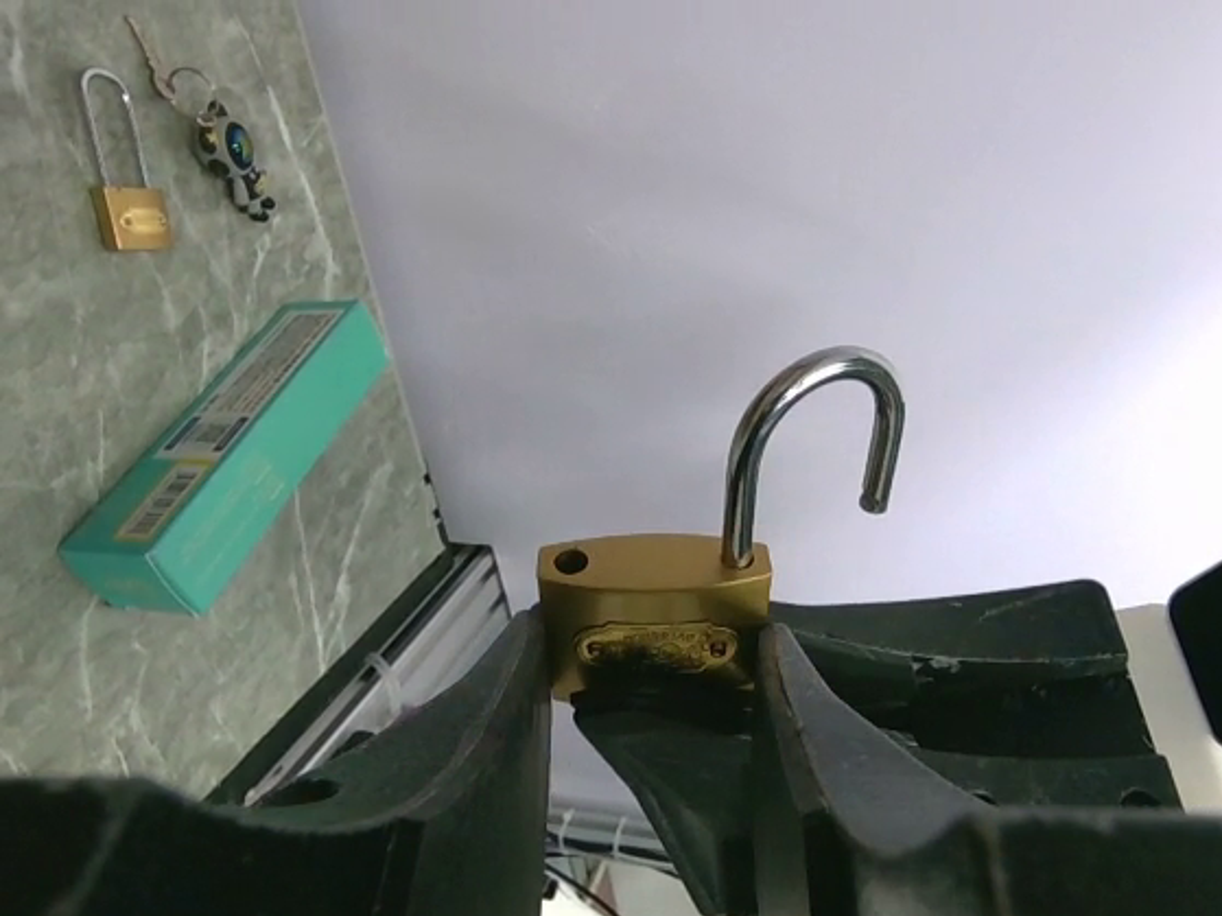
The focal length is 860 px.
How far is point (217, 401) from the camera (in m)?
0.410
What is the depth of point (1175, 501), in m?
0.544
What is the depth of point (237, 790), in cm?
45.1
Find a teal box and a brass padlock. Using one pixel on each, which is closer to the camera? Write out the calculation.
Teal box: at (171, 534), depth ≈ 34.9 cm
Brass padlock: at (652, 606), depth ≈ 13.4 cm
Depths: 13.4 < 34.9
Closer to the camera: brass padlock
